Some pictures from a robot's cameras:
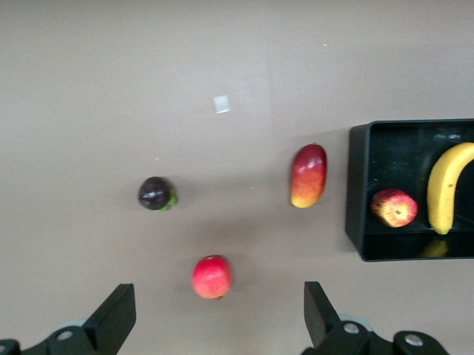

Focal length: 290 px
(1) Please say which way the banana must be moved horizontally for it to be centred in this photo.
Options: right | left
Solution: left
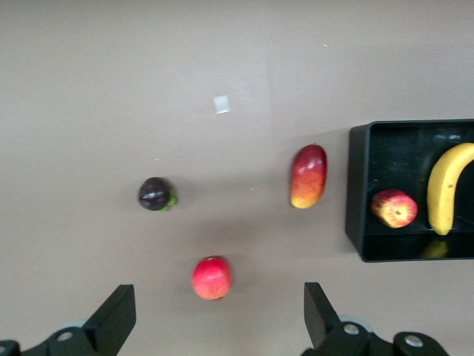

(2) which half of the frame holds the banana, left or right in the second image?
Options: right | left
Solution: right
